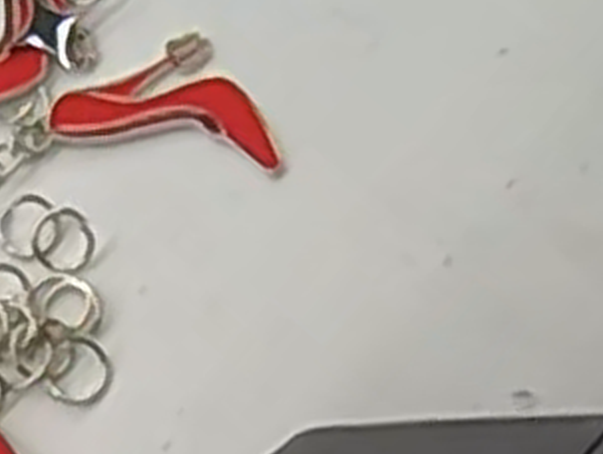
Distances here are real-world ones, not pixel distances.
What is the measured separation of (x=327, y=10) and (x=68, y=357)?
9.0 cm

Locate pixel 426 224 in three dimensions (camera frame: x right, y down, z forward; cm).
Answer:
(2.5, -0.1, 28.2)

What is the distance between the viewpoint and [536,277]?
0.28 meters

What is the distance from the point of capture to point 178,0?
0.29 meters

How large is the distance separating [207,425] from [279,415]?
14mm

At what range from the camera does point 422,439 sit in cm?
20.8

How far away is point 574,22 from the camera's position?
0.30m

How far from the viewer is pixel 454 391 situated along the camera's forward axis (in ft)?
0.90

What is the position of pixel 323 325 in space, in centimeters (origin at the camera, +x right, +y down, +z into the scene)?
(0.4, 1.9, 27.5)

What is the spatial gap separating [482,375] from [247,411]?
46mm

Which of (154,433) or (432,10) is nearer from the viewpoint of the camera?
(154,433)

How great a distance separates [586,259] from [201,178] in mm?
77

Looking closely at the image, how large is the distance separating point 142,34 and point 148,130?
21mm

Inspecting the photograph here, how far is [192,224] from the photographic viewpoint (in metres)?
0.28

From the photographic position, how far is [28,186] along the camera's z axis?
276 millimetres

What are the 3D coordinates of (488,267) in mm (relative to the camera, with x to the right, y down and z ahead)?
(36, 8, 280)

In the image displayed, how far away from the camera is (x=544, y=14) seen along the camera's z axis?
295 millimetres

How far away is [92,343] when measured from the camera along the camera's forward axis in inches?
10.57

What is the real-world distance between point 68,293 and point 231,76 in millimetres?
56
